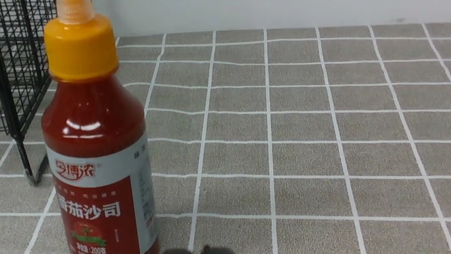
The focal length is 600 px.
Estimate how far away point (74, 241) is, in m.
0.317
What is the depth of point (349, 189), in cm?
37.9
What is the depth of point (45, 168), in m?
0.426
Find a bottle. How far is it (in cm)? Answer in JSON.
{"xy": [93, 118], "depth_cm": 27.5}
